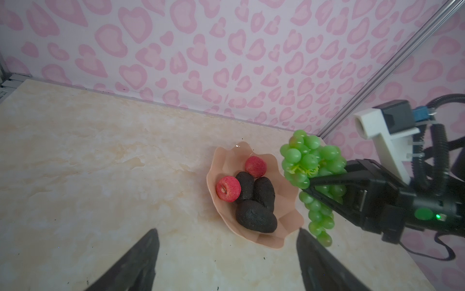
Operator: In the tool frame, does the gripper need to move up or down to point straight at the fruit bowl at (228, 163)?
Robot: Down.
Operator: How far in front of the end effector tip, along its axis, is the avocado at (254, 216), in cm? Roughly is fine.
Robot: 17cm.
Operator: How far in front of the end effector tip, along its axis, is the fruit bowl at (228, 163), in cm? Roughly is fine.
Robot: 31cm.
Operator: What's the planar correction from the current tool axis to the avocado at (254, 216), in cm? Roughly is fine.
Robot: 6cm to the right, 18cm down.
